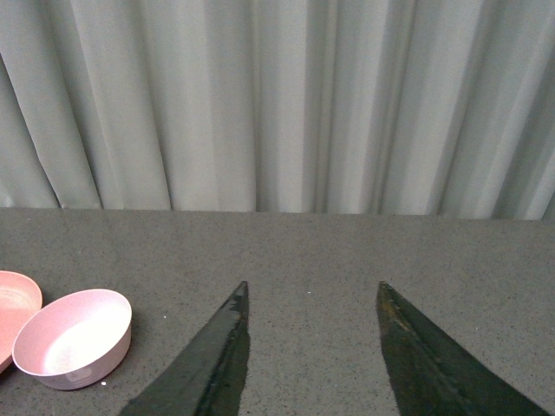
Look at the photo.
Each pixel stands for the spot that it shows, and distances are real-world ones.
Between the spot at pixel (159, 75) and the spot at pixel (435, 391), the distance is 62.7 cm.
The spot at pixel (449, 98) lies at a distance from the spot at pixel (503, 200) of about 27.9 cm.
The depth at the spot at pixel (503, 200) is 72.3 cm.
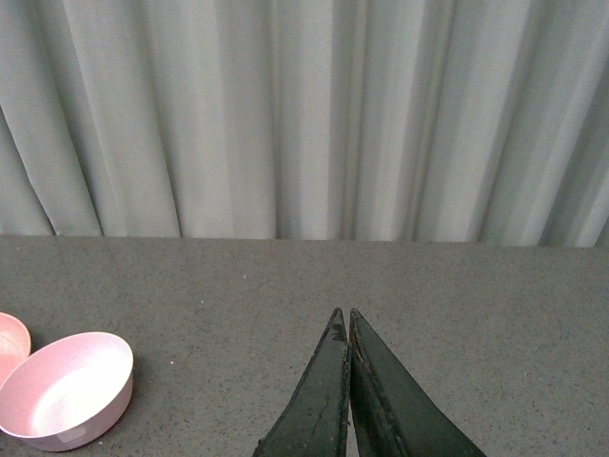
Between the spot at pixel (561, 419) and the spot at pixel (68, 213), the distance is 76.8 cm.
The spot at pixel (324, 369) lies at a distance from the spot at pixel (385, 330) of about 44.1 cm.
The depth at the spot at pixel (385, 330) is 49.4 cm.
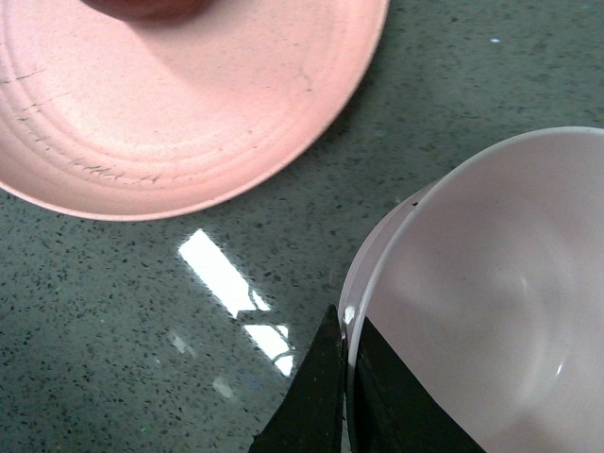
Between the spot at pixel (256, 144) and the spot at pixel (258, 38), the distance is 5.6 cm.
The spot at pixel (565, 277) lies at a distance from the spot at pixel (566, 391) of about 4.1 cm.
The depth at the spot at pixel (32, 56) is 18.8 cm.
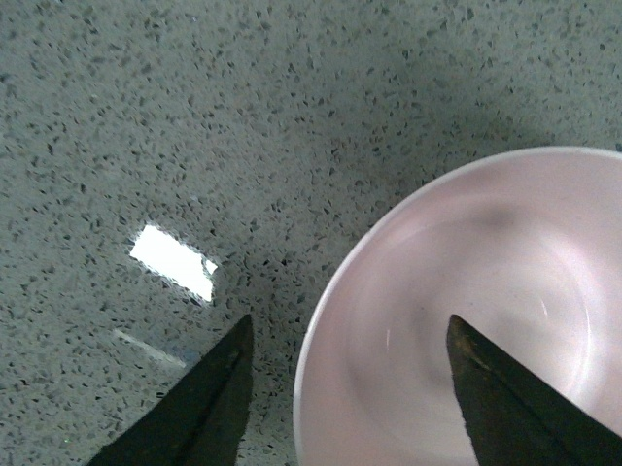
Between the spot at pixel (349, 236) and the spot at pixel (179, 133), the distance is 6.3 cm.
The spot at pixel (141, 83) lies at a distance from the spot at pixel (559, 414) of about 13.5 cm.
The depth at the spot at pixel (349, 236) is 12.5 cm.
